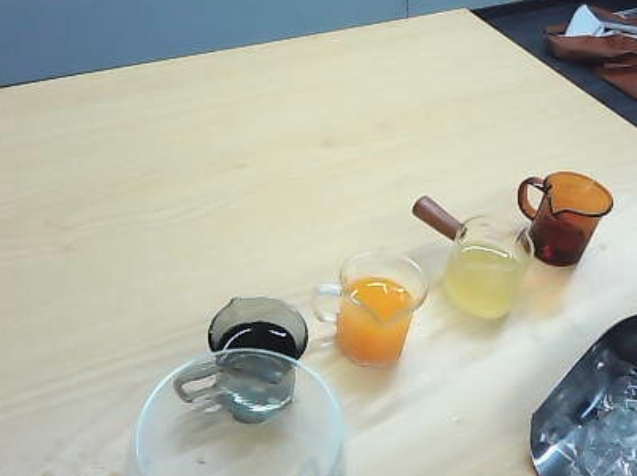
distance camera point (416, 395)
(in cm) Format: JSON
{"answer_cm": 49.0}
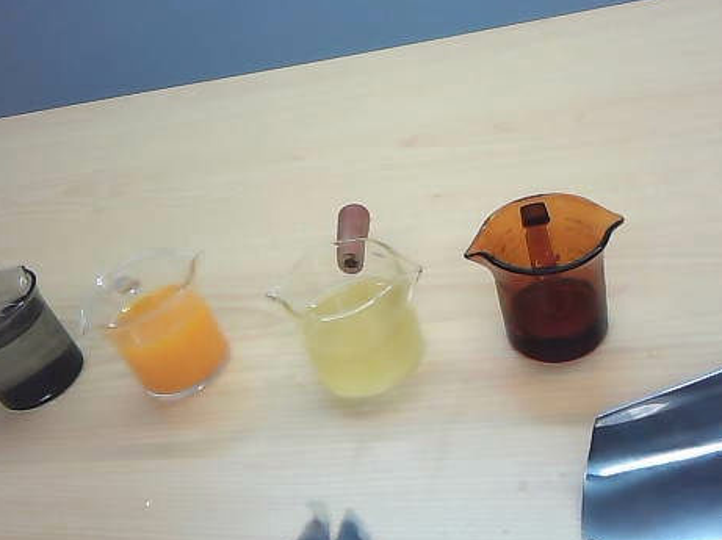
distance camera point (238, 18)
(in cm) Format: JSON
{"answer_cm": 70.6}
